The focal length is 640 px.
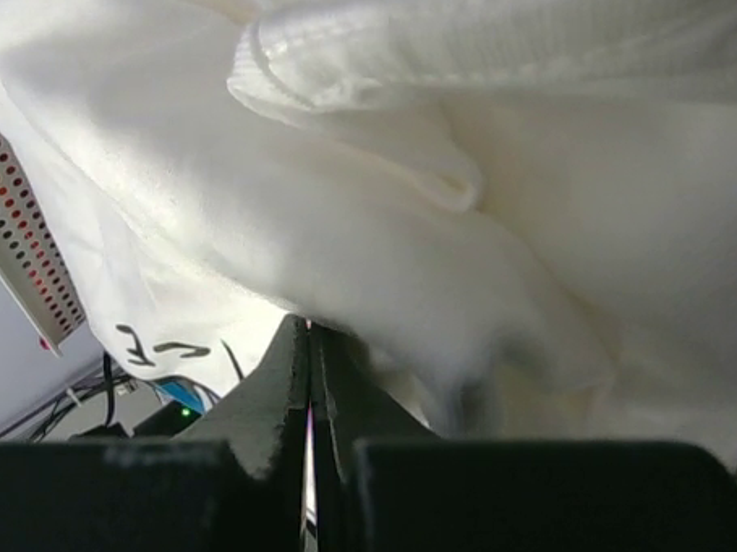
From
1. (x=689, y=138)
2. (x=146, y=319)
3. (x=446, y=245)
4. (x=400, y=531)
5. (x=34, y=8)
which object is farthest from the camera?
(x=146, y=319)

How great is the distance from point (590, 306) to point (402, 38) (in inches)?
1.89

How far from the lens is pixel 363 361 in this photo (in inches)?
4.38

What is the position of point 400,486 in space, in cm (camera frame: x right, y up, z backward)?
(0.2, -1.1, -3.3)

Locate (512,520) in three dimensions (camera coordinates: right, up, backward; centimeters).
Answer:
(0.7, -1.2, -3.3)

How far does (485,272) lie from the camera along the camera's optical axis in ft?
0.318

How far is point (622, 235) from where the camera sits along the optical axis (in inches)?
3.45

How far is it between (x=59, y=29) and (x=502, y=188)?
97 mm

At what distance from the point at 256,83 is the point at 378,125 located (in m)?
0.021

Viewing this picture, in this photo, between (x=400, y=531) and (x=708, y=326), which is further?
(x=708, y=326)

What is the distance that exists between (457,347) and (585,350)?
0.019 metres

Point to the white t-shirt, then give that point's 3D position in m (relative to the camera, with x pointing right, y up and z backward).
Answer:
(522,169), at (0.023, 0.016, -0.096)

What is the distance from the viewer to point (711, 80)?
0.239ft

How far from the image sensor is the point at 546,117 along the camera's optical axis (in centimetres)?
8.9

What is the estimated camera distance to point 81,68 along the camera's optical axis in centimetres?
12.3

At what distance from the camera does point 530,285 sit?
0.097 meters

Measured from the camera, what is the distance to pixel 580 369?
3.85 inches

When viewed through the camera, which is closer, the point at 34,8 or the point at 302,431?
the point at 302,431
